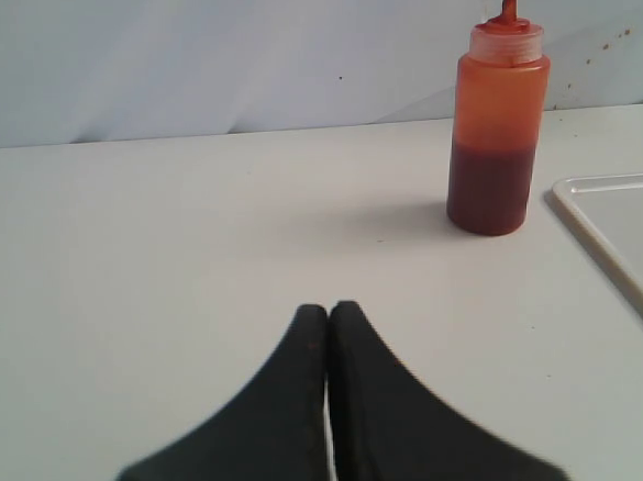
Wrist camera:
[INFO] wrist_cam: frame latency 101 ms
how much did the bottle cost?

Can't tell from the photo.

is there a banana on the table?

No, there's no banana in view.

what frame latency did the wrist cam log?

101 ms

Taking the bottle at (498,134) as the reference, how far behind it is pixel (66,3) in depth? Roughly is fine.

155 mm farther.

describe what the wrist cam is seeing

A mostly bare white table with a red squeeze bottle near the back right, part of a pale tray at the right edge, and the dark gripper at the bottom.

